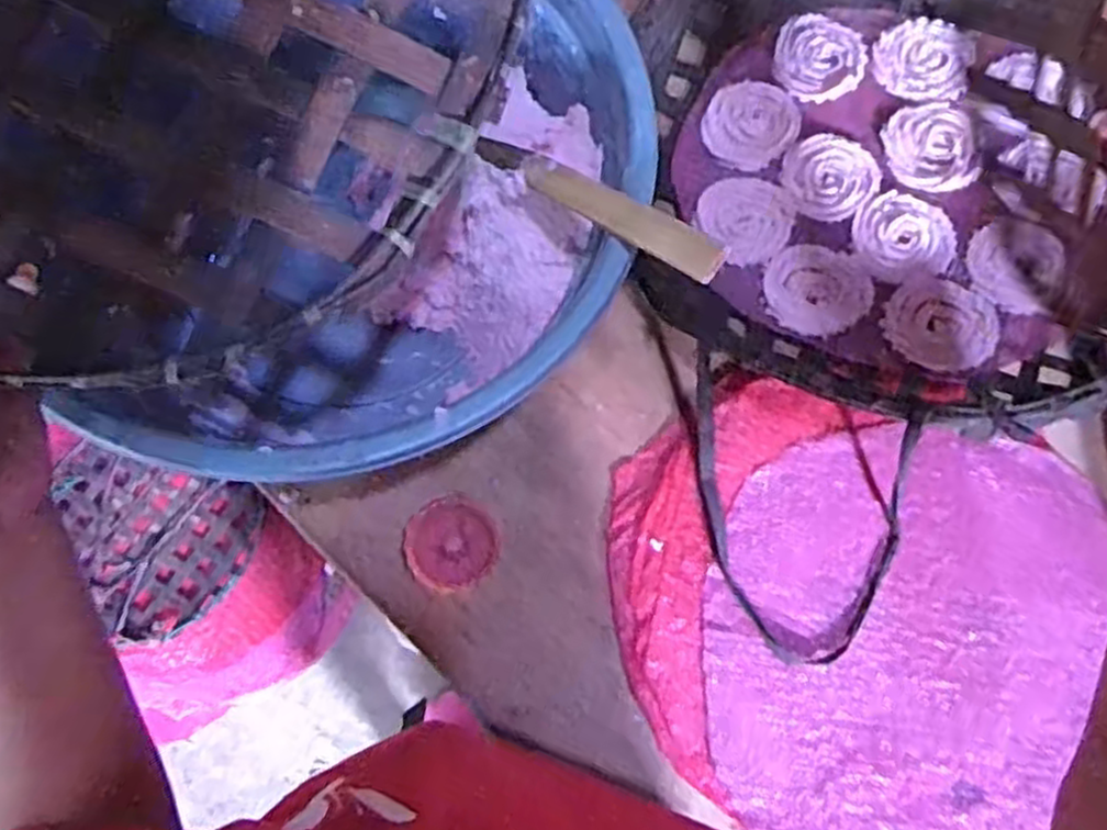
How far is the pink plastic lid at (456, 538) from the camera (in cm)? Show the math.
Edge pixels: (450, 494), (450, 593)
Physical size ≈ 6.7 cm
Size in the image = 593 − 494 = 99 px
Focal length ≈ 850 px
Depth = focal length × physical size / size in the image = 850 × 6.7 / 99 = 57.5 cm
